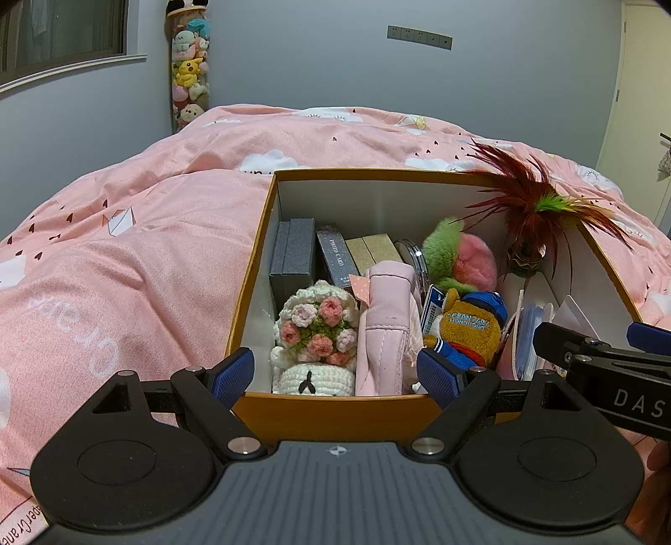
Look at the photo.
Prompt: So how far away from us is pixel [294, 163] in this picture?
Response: Around 509 mm.

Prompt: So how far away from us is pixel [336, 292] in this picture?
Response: Around 216 mm.

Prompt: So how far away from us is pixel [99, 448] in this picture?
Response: Around 46 mm.

